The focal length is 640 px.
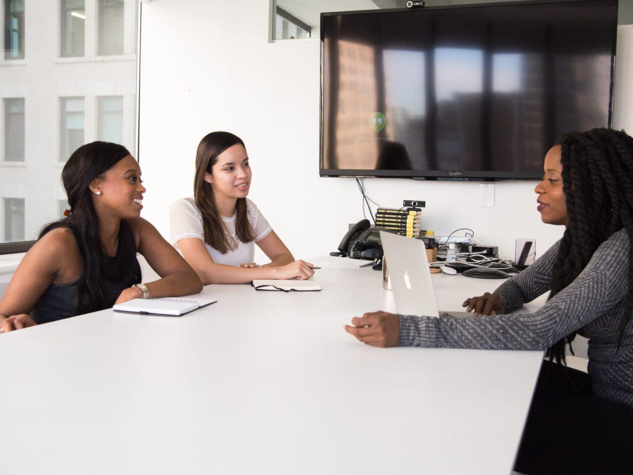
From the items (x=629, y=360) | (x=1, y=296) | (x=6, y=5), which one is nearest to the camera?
(x=629, y=360)

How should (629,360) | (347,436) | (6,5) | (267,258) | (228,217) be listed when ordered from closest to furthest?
(347,436) < (629,360) < (228,217) < (6,5) < (267,258)

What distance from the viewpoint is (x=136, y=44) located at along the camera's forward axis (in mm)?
4484

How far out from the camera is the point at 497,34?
359cm

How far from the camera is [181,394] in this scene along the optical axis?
3.40 ft

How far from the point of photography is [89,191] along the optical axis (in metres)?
2.07

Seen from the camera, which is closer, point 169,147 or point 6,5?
point 6,5

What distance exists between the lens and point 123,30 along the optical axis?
4.47 metres

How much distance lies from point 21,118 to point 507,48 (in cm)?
283

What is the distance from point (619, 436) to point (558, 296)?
0.32 meters

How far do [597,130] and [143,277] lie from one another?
175cm

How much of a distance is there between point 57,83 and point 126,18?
0.81 meters

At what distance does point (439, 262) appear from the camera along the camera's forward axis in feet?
9.77

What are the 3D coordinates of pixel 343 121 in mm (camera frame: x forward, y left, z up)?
(3888, -161, 705)

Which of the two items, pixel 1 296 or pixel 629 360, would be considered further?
pixel 1 296

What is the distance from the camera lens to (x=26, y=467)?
2.54ft

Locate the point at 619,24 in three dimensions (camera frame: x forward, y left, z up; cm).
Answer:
(346, -164, 115)

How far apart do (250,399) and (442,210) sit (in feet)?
9.65

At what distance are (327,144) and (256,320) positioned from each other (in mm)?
2408

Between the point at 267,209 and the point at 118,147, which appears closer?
the point at 118,147

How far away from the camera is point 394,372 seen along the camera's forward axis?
1.19 metres

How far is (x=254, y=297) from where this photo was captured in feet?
6.61

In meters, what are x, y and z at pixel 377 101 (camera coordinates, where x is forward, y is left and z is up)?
(3.83, -0.36, 0.81)
